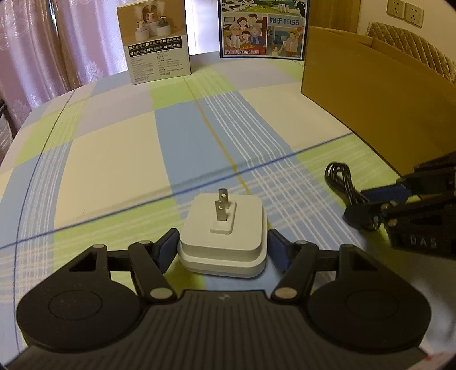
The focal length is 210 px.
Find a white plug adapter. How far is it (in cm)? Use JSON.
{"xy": [223, 236], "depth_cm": 13.0}
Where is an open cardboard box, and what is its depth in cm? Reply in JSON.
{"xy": [378, 94], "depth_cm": 19.8}
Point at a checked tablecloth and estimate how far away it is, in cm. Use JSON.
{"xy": [114, 159], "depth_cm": 24.0}
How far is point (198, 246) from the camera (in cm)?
12.5
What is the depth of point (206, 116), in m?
0.292
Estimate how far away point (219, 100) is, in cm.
32.5
